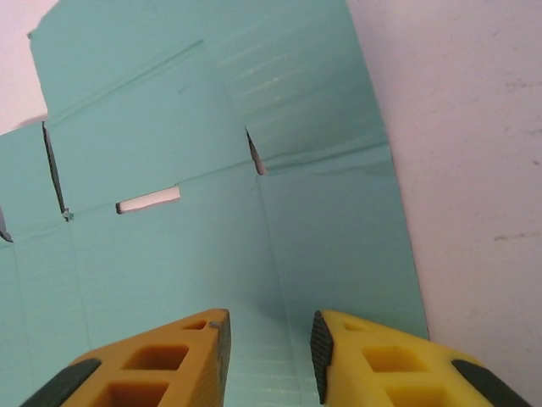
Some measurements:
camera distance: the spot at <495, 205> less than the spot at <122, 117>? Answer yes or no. yes
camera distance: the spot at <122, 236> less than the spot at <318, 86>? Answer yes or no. no
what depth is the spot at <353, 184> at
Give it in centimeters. 8.6 cm
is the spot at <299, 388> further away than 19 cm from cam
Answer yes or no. no
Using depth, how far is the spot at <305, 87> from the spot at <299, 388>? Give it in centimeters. 8.7 cm
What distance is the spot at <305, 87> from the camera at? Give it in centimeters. 9.0 cm
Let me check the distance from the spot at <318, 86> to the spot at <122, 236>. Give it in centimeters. 9.4 cm
